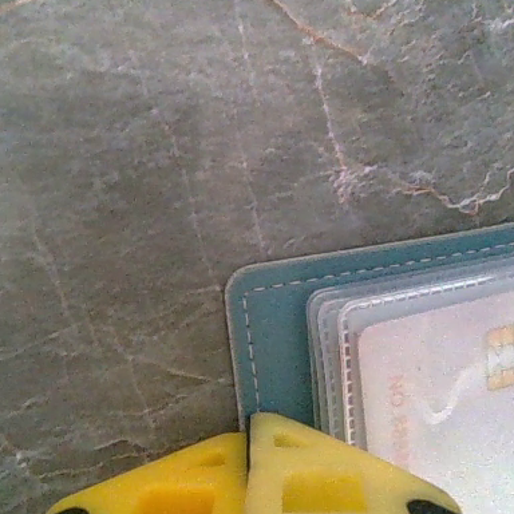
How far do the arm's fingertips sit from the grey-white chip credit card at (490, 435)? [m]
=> 0.043
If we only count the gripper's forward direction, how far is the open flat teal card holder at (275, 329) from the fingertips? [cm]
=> 0.8
